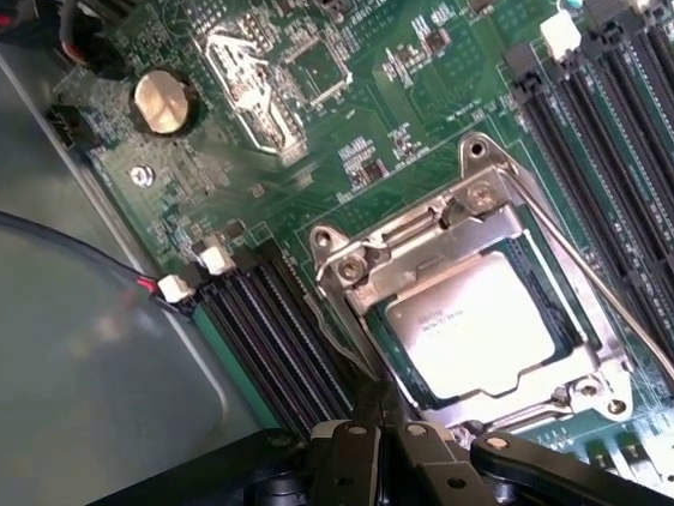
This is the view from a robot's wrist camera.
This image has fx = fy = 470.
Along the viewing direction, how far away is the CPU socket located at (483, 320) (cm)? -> Approximately 14.7 cm
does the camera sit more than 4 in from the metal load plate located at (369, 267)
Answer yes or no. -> Yes
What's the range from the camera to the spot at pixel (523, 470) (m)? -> Approximately 0.091 m
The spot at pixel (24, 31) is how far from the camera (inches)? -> Approximately 5.4 in
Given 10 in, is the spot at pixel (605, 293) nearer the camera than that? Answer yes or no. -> Yes
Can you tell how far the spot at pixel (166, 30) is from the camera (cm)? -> Approximately 15.8 cm
